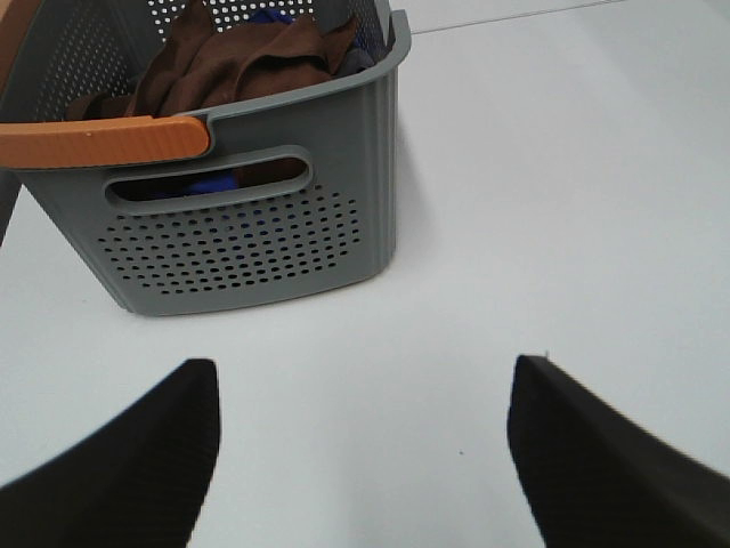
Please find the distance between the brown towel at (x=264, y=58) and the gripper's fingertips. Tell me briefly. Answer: Measured at the fingertips, my distance to the brown towel at (x=264, y=58) is 34.9 centimeters.
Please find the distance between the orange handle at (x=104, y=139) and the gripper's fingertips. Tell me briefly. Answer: Measured at the fingertips, my distance to the orange handle at (x=104, y=139) is 23.2 centimeters.
